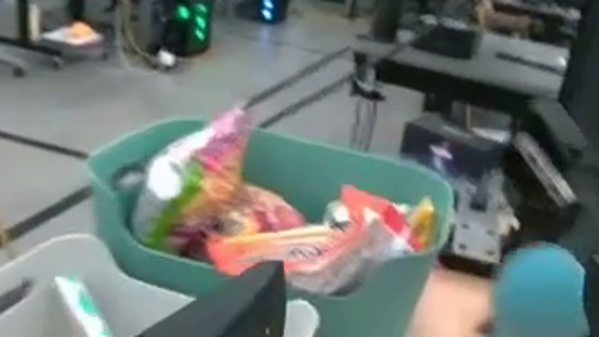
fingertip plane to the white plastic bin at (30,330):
234 mm
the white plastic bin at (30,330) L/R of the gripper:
left
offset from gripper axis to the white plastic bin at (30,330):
242 mm left / 177 mm down
